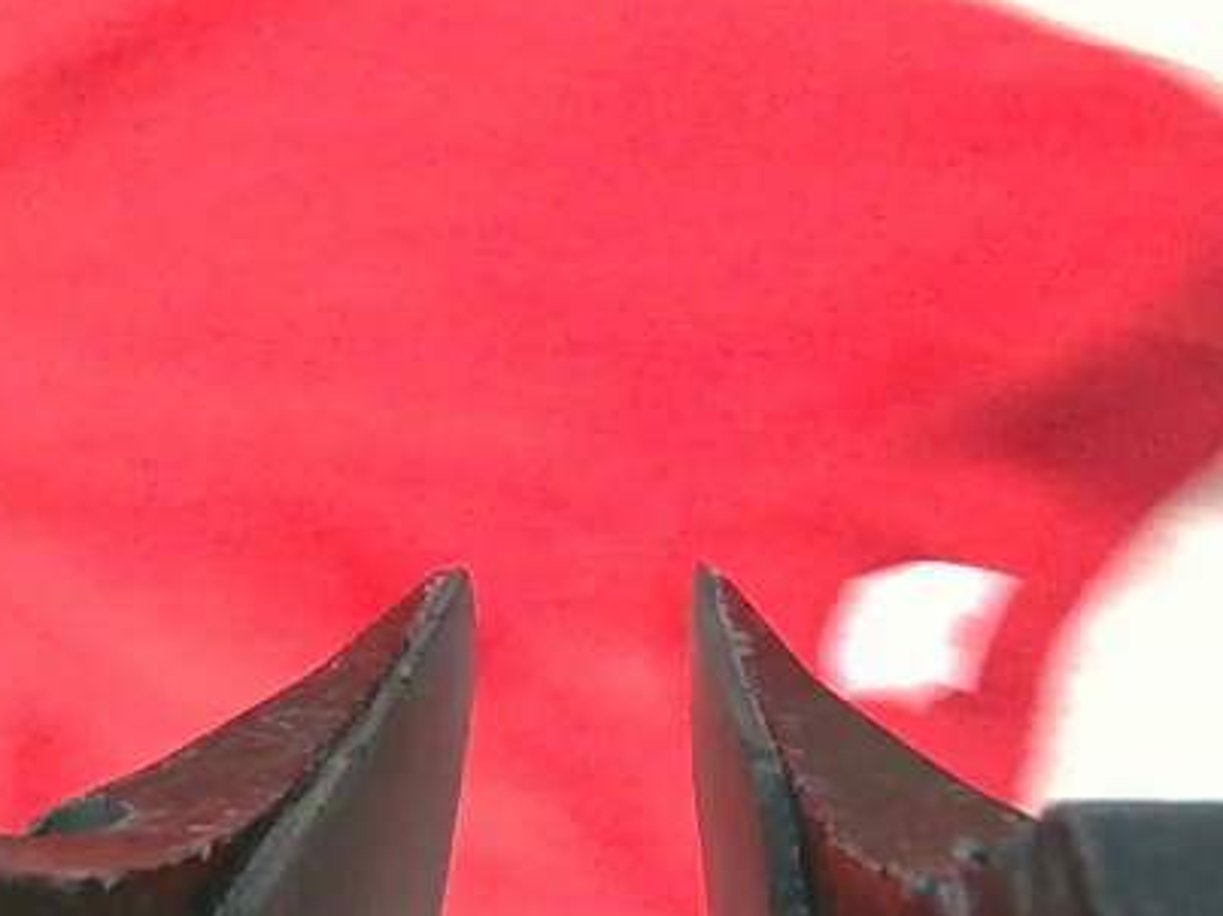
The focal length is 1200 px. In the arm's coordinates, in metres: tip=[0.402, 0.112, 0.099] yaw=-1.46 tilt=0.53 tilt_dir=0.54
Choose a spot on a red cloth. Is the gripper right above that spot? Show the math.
Red cloth: pixel (220, 186)
Spot straight below the gripper: (699, 388)
Error right in the image ≈ -0.094 m
Error up in the image ≈ 0.034 m
Image right, in the arm's axes = (cos(yaw), sin(yaw)) = (cos(-1.46), sin(-1.46)) = (0.111, -0.994)
Image up, in the arm's axes = (-sin(yaw), cos(yaw)) = (0.994, 0.111)
Move = error right × image right + error up × image up = -0.094 × (0.111, -0.994) + 0.034 × (0.994, 0.111) = (0.023, 0.097) m
New position = tip + move = (0.402, 0.112) + (0.023, 0.097) = (0.425, 0.209) m
Distance to move = √(0.023² + 0.097²) = 0.100 m
Lined up (within 0.02 m)? 0.100 ≥ 0.02, so no
